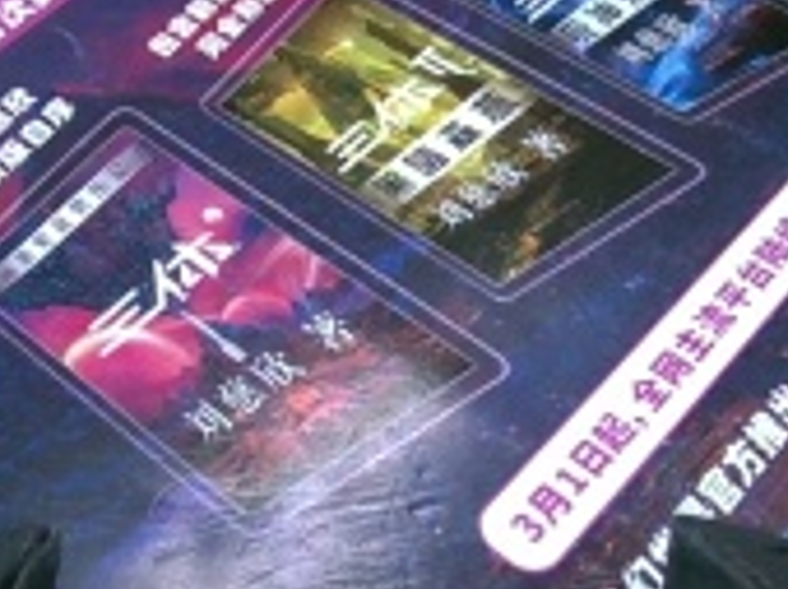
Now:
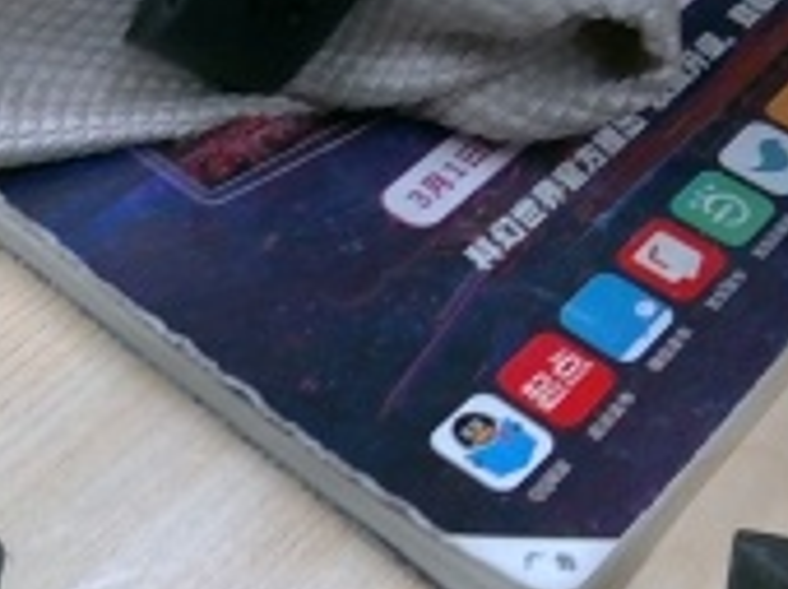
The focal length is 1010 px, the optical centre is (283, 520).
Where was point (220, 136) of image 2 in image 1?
[261, 424]
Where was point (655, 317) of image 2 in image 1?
out of view
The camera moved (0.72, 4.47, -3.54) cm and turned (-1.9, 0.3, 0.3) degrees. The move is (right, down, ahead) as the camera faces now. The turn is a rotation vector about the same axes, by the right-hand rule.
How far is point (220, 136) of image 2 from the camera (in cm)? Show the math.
Same point in image 1: (261, 424)
Lens distortion: small
Corrected for the turn = (261, 424) rotated by (1.9, -0.3, -0.3) degrees = (255, 390)
Parallax in y = 390 − 136 = 254 px
Pixels from centre = 390 − 520 = -130 px
Depth = (focal length × move down − pixels from centre × move ahead) / parallax = (1010 × 4.47 − (-130) × (-3.54)) / 254 = (4514.7 − 460.2) / 254 = 4054.5 / 254 = 16.0 cm
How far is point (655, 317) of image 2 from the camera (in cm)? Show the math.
Same point in image 1: out of view, so can't triangulate
Depth ≈ 14.2 cm
